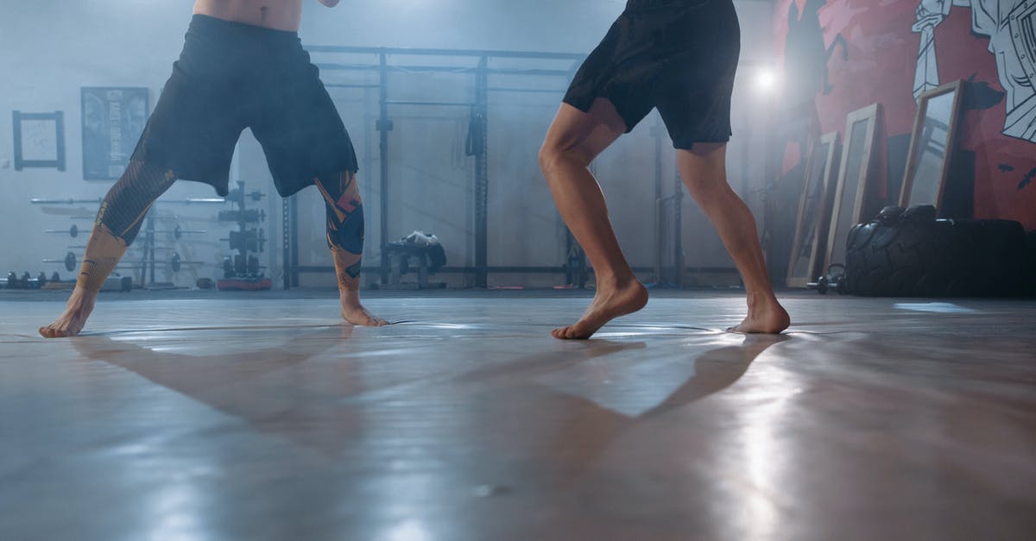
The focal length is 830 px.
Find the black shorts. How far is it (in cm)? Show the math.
Location: (244, 99)
Opposite edges: (161, 91), (348, 135)
Size in the image = √((348 - 161)² + (135 - 91)²) = 192 px
True size ≈ 47.0 cm
Depth = focal length × true size / size in the image = 830 × 47.0 / 192 = 203.2 cm
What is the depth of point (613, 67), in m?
1.90
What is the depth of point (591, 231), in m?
1.91
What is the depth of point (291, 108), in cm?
209.9
